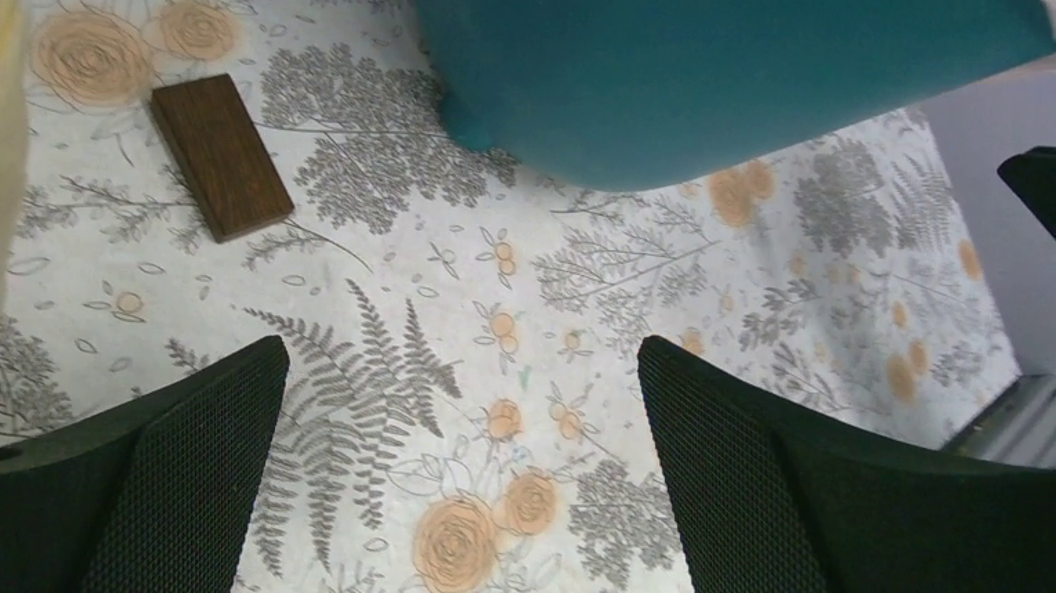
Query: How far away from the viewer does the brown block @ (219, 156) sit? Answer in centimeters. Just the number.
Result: 22.0
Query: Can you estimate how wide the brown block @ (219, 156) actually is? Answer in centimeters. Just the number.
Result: 3.2
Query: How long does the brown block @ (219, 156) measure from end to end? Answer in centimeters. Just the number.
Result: 6.1
